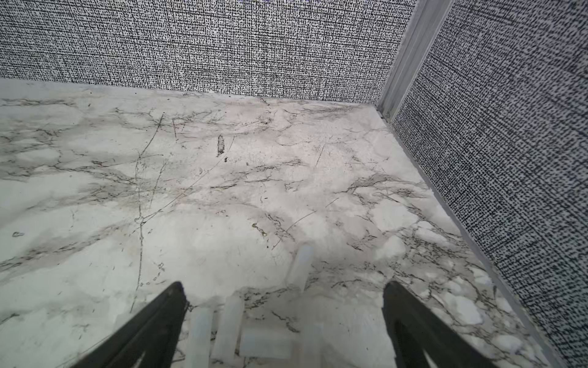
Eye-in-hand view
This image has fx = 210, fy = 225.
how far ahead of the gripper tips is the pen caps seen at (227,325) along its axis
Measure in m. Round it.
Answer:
The pen caps seen at (227,325) is 0.03 meters ahead.
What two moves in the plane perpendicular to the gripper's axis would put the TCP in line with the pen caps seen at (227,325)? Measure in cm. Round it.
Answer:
In the end effector's frame, pointing the fingers straight at the pen caps seen at (227,325) calls for a shift of 5 centimeters to the left and 7 centimeters down.
